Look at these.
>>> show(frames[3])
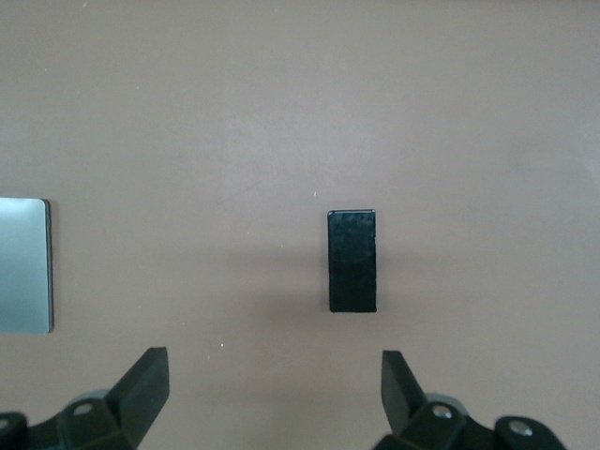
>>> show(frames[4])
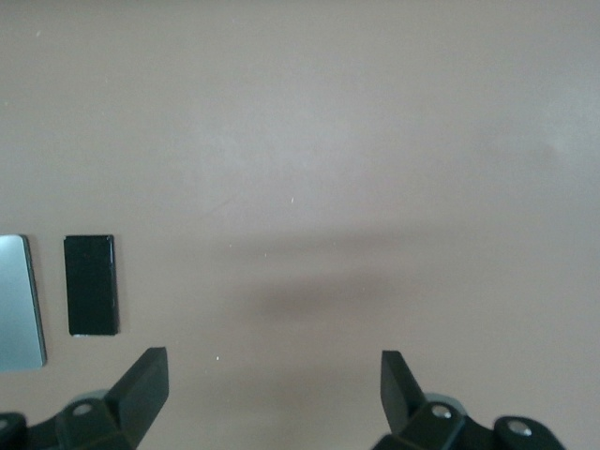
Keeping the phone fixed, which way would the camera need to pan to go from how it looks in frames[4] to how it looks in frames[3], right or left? left
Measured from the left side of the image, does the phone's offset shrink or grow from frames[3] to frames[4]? shrink
